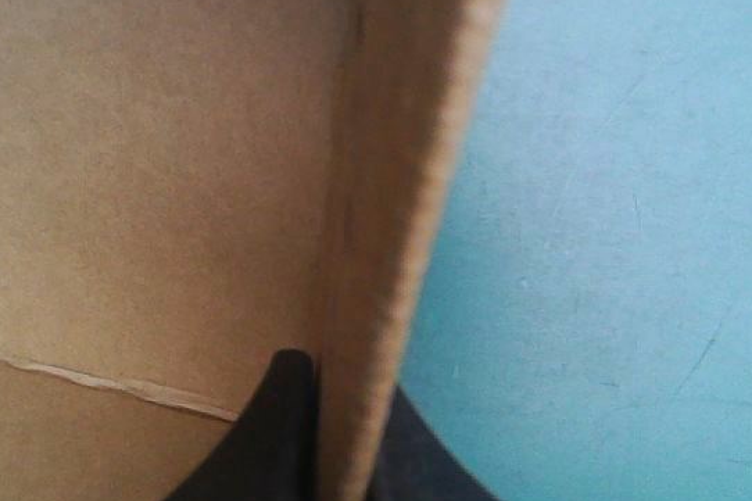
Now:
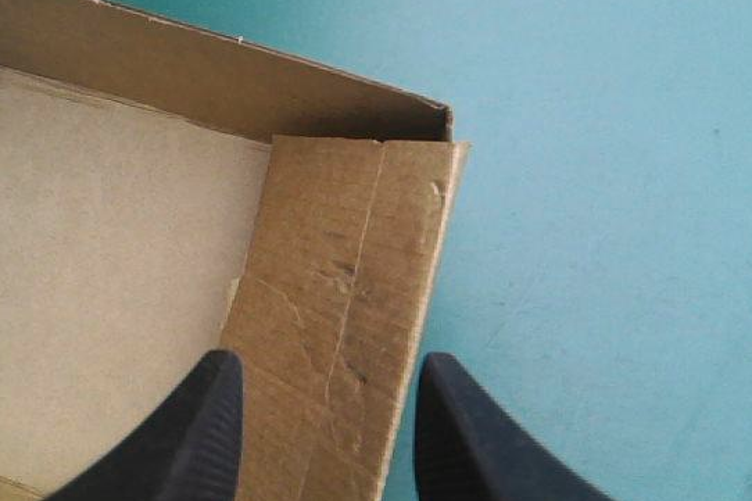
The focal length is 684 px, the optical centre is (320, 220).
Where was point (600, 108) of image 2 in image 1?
out of view
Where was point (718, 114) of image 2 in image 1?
out of view
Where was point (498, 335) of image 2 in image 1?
[666, 97]
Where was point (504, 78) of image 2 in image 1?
out of view
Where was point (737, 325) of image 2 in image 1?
out of view
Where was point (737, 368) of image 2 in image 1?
out of view
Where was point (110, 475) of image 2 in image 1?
on the gripper
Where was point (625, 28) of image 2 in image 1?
out of view
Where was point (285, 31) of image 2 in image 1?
out of view
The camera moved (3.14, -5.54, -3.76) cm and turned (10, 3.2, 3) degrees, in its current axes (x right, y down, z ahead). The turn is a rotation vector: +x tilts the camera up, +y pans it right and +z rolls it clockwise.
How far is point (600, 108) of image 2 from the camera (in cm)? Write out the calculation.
In image 1: out of view, so can't triangulate
Depth by eye ≈ 30.3 cm
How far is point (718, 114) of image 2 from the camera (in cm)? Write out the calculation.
In image 1: out of view, so can't triangulate
Depth by eye ≈ 29.9 cm
